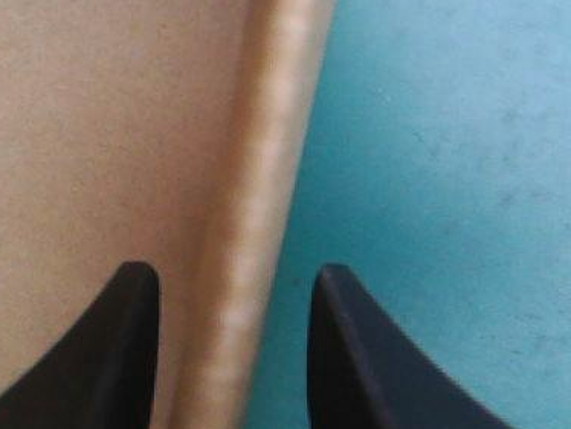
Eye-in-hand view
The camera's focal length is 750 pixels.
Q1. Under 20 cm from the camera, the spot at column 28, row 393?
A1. Yes

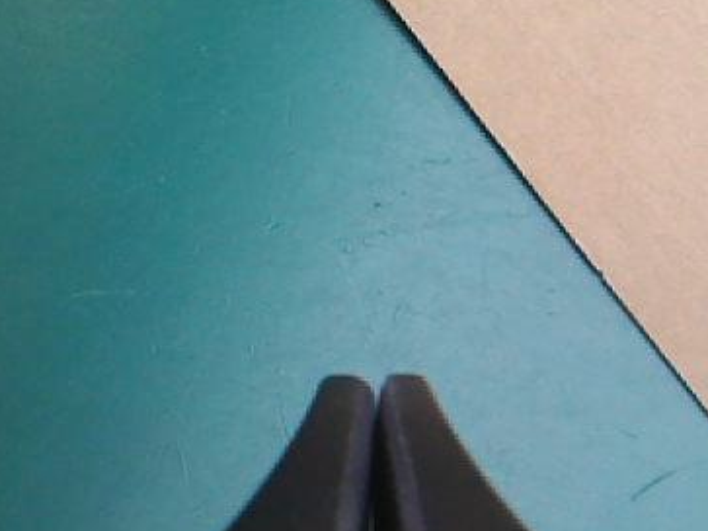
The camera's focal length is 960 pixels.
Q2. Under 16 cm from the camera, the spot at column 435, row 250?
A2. No

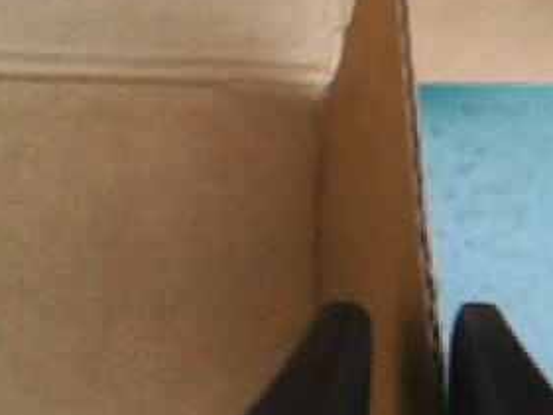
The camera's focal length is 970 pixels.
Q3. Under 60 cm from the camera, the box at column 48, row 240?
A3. Yes

